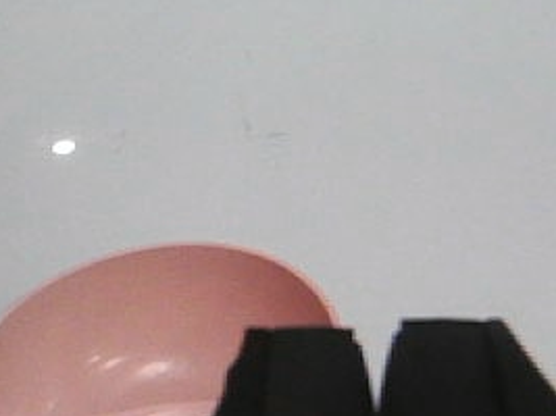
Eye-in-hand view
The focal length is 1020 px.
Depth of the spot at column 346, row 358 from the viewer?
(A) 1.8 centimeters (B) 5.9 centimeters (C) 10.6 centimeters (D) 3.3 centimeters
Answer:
C
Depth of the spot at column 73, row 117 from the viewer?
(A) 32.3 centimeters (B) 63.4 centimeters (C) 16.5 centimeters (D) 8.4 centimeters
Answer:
B
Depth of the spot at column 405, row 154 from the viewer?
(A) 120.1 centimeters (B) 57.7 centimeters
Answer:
B
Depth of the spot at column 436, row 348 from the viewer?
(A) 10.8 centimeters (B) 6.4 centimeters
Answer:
A
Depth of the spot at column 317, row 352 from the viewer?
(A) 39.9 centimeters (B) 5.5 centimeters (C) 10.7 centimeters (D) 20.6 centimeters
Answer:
C
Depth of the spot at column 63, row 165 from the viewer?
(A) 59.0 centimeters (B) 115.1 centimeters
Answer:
A
